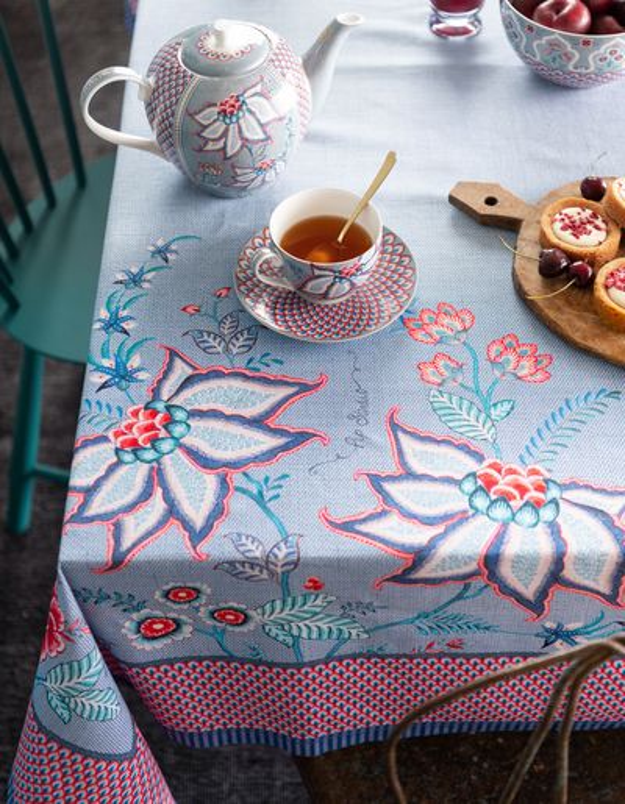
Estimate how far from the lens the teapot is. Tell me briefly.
Estimated at 1.34 meters.
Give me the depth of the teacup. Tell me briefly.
Maybe 1.29 meters.
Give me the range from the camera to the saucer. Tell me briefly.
Close to 1.32 meters.
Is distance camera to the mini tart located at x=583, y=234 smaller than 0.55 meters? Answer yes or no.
No.
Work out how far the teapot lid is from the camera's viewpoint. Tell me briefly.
1.35 meters from the camera.
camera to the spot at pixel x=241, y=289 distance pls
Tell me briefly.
Roughly 1.34 meters.
